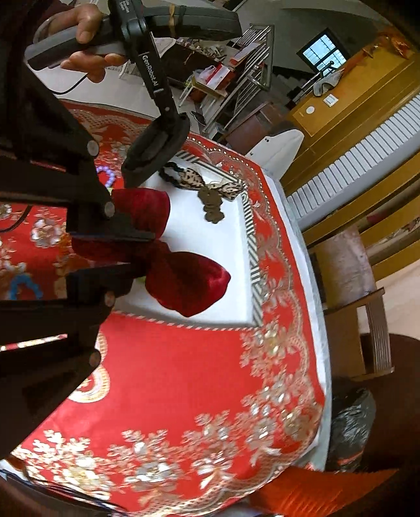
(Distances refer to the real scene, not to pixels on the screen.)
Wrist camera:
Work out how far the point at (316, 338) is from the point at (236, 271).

Looks like 0.311 m.

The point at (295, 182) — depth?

Close to 1.122 m.

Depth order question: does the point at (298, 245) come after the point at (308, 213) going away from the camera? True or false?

False.

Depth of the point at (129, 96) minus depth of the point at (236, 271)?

Looks like 1.464 m.

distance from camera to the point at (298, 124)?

The point at (298, 124) sits about 0.991 m away.

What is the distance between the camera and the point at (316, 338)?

0.414 m, roughly.

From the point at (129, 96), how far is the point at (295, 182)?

~2.214 m

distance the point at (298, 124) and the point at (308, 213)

Roughly 0.608 m.

